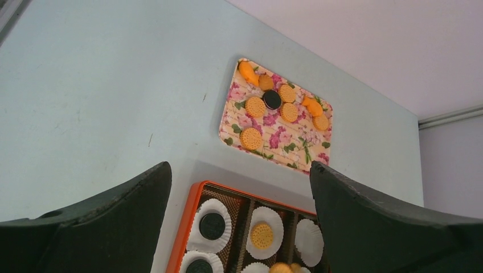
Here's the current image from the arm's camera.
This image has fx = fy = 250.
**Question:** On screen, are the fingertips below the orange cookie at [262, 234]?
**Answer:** No.

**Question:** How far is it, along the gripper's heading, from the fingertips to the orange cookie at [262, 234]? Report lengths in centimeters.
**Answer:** 7.6 centimeters forward.

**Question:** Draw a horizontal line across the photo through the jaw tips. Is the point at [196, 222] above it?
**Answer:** No.

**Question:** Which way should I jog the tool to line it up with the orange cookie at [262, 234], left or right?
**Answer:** Easy: right.

